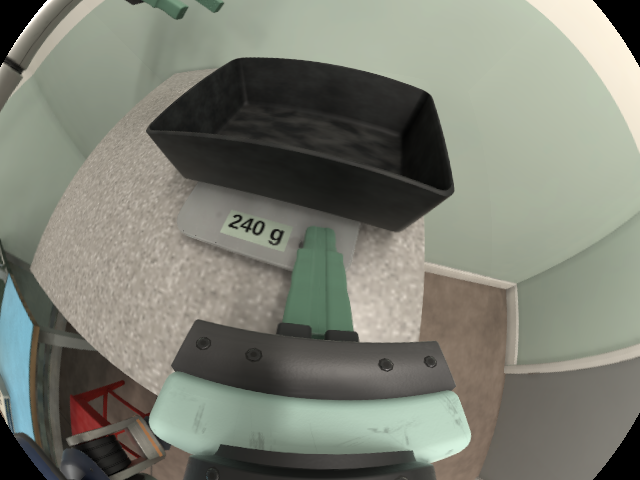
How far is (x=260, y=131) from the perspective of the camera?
9.11 inches

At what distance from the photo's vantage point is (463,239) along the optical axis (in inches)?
31.50

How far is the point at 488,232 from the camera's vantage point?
27.90 inches

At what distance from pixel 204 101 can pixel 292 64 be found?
4.41 inches

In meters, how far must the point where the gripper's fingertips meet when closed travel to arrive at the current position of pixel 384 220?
0.054

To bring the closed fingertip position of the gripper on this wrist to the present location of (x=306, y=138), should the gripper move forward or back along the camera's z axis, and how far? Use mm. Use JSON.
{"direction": "forward", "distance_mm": 62}

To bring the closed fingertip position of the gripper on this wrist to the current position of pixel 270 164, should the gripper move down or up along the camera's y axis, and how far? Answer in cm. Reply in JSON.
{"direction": "up", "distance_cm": 4.9}

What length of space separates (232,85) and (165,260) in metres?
0.226

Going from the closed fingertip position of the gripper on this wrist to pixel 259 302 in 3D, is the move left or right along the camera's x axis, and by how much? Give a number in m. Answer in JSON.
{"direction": "left", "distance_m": 0.050}

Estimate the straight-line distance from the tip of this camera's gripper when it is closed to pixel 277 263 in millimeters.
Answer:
39

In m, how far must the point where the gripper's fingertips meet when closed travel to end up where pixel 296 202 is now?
0.039

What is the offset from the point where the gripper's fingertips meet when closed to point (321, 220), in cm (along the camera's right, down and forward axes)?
(0.2, -1.4, 2.1)

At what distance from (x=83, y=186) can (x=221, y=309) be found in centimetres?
35.4

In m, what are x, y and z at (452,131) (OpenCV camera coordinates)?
(0.322, -0.264, 0.419)

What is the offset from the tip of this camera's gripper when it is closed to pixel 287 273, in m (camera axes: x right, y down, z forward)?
(-0.028, 0.031, 0.017)

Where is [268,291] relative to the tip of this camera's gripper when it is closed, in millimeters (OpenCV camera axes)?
(-43, 46, 9)

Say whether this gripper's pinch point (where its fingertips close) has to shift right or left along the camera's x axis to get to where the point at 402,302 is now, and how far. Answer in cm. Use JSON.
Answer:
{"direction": "right", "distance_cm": 7.4}

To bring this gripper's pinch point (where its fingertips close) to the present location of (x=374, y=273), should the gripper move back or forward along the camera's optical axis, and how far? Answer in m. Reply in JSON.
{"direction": "forward", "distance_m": 0.024}

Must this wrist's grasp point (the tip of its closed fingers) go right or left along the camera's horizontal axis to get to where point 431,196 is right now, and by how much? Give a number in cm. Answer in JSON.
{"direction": "right", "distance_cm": 7.1}

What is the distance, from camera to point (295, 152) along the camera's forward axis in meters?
0.124
